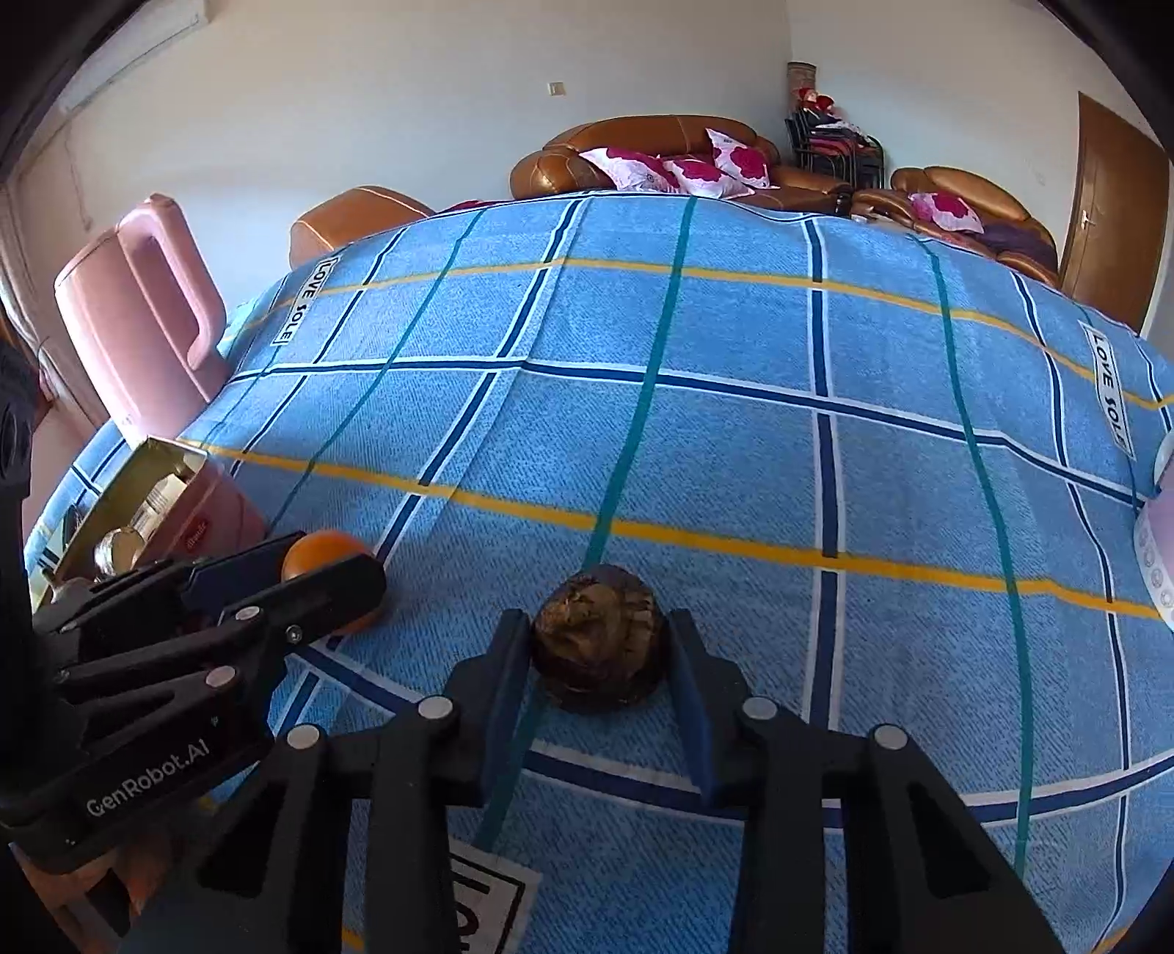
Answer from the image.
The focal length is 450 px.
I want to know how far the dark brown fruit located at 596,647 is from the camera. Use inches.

4.1 inches or so.

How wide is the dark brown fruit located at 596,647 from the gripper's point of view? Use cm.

I'd put it at 3.5 centimetres.

